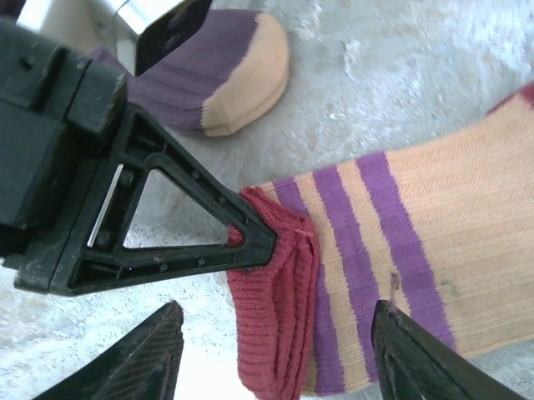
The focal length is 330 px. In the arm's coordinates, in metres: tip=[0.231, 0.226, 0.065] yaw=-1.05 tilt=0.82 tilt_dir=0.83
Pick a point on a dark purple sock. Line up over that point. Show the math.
Dark purple sock: pixel (234, 75)
Going straight down, the gripper lands at: (310, 316)
Error right in the image ≈ -0.031 m
Error up in the image ≈ 0.115 m
Image right, in the arm's axes = (cos(yaw), sin(yaw)) = (cos(-1.05), sin(-1.05)) = (0.498, -0.867)
Image up, in the arm's axes = (-sin(yaw), cos(yaw)) = (0.867, 0.498)
Move = error right × image right + error up × image up = -0.031 × (0.498, -0.867) + 0.115 × (0.867, 0.498) = (0.084, 0.084) m
Target = tip + move = (0.231, 0.226) + (0.084, 0.084) = (0.315, 0.310) m
Length of the move = √(0.084² + 0.084²) = 0.119 m
Lined up before moving (within 0.02 m)? 0.119 ≥ 0.02, so no
